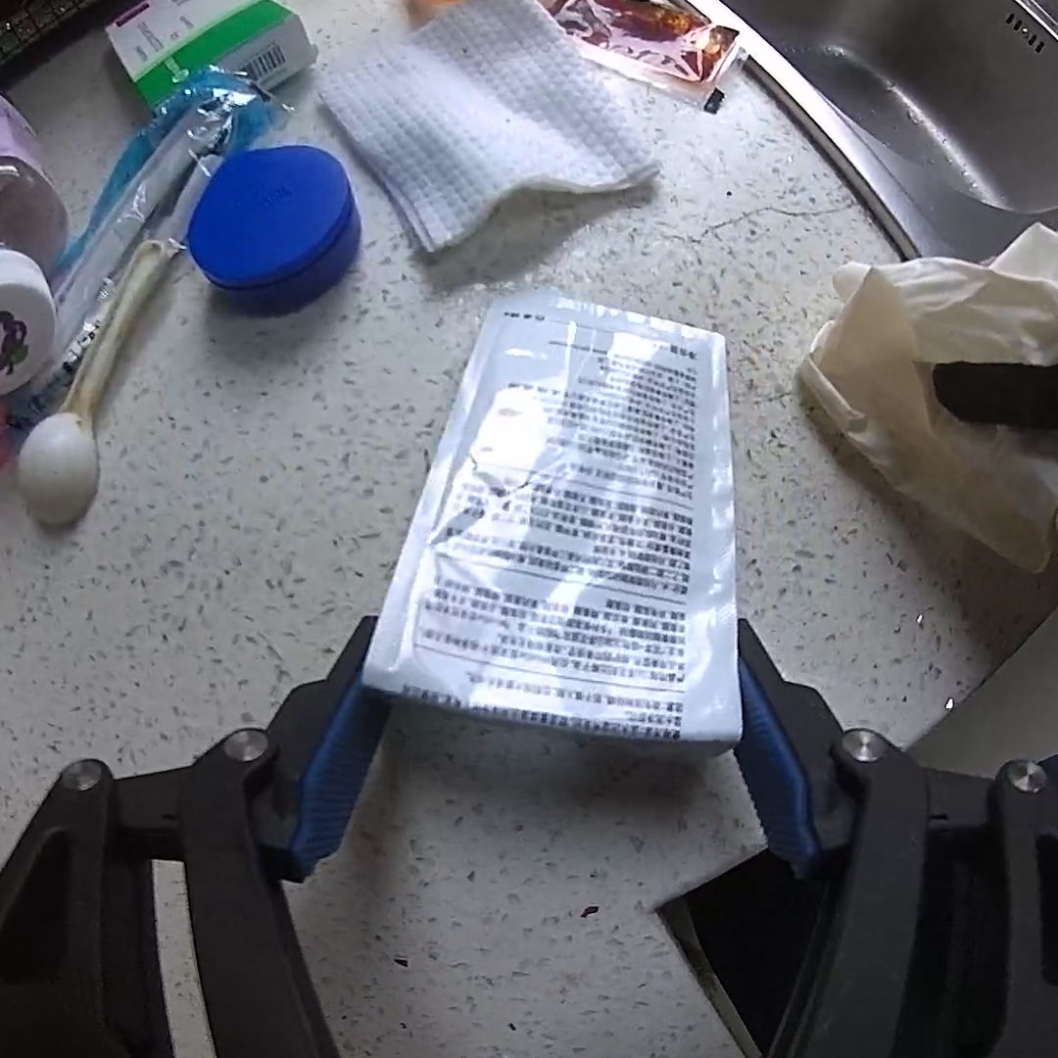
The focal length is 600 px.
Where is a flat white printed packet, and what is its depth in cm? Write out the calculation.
Location: (581, 517)
Endpoints: (426, 483), (735, 557)
Apparent size = √((735 - 426)² + (557 - 483)²) = 318 px
Real size ≈ 5.6 cm
Depth = focal length × real size / apparent size = 600 × 5.6 / 318 = 10.6 cm
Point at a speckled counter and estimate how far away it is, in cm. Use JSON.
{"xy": [307, 596], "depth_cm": 11.8}
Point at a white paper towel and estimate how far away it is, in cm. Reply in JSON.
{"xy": [483, 106], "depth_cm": 14.2}
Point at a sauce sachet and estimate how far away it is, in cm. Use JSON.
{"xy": [645, 32], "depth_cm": 16.5}
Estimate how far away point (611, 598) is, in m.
0.095
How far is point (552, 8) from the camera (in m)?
0.170
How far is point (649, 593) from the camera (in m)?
0.097
